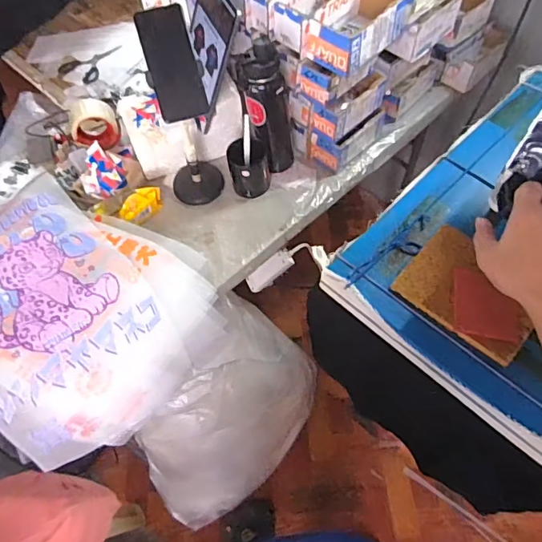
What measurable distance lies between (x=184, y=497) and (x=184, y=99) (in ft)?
3.587

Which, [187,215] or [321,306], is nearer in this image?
[321,306]

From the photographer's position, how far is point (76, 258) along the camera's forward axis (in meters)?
0.819

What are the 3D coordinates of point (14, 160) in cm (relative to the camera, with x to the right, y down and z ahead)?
(-59.9, -25.7, 107.8)

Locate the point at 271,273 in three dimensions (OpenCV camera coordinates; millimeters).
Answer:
(1, 6, 1027)

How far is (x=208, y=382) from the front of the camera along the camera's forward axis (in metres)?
0.963

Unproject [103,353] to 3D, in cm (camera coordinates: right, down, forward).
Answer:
(-27.6, 13.6, 76.4)

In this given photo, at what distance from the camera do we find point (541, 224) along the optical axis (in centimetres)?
42.5

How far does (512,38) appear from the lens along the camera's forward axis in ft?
3.600

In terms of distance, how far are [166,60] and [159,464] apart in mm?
1006

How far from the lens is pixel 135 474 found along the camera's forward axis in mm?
1378

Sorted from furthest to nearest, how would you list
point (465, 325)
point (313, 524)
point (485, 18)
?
1. point (313, 524)
2. point (485, 18)
3. point (465, 325)

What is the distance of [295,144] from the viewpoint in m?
1.041

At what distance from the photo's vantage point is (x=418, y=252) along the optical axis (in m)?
0.662

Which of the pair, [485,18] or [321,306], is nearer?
[321,306]

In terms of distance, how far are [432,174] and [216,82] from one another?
17.71 inches

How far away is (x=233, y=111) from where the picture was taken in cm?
95.8

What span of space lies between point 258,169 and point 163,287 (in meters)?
0.318

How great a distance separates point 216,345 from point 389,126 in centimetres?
63.7

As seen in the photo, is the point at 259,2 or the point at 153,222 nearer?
the point at 259,2

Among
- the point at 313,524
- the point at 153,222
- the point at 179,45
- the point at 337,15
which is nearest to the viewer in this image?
the point at 179,45

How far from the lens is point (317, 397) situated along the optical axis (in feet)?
4.909

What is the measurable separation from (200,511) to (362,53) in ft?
4.092
